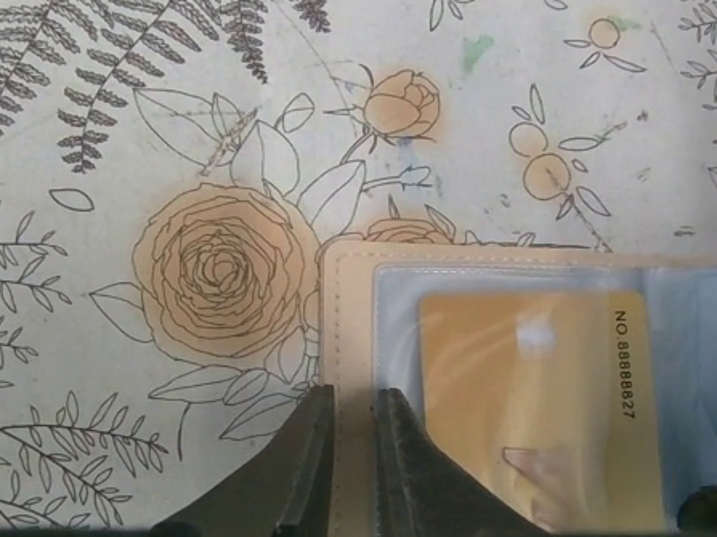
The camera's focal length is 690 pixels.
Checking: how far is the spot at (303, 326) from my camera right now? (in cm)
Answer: roughly 15.3 cm
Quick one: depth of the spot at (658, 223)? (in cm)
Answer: roughly 17.3 cm
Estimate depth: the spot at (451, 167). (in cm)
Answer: roughly 16.5 cm
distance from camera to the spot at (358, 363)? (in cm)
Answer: roughly 15.3 cm
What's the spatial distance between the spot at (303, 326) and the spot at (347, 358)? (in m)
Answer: roughly 0.012 m
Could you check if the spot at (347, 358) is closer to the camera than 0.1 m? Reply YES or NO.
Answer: NO
